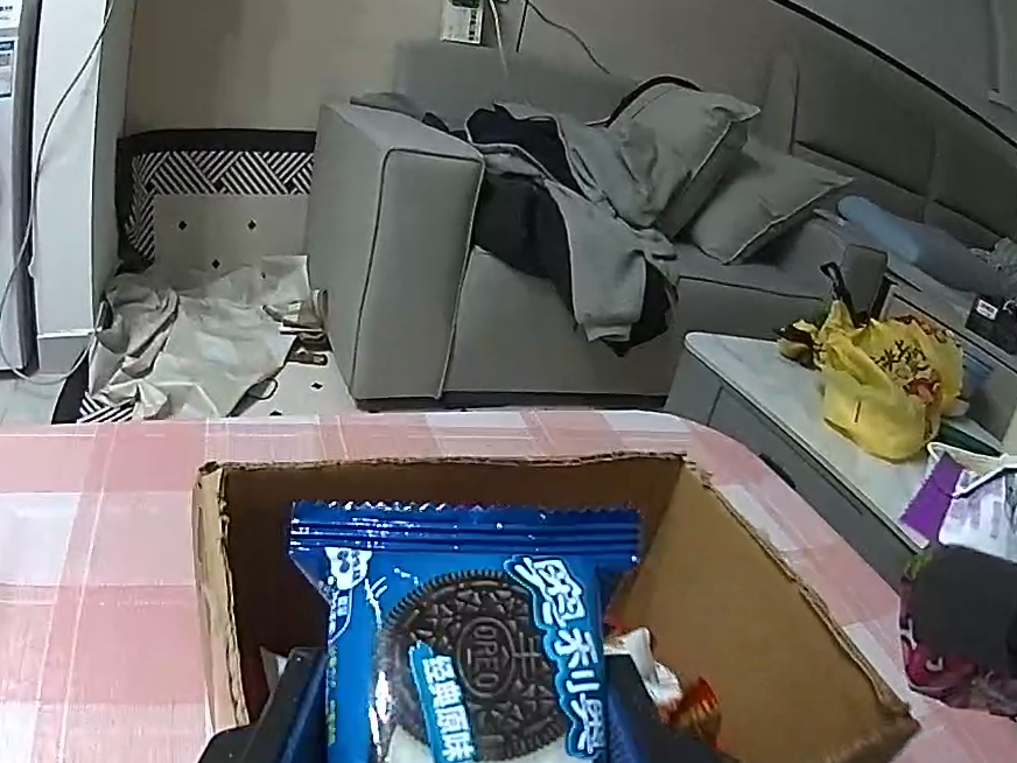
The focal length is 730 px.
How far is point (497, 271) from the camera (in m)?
1.467
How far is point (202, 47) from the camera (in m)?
1.842
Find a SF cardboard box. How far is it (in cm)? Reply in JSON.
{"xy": [808, 713], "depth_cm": 27.9}
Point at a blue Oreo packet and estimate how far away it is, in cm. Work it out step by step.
Pixel: (465, 618)
Opposite edges: (323, 694), (605, 699)
Size in pixels = √((605 - 323)² + (699 - 694)²) = 282 px
Actual size ≈ 4.5 cm
Distance = focal length × actual size / size in pixels = 730 × 4.5 / 282 = 11.6 cm
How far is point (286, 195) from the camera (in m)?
2.192
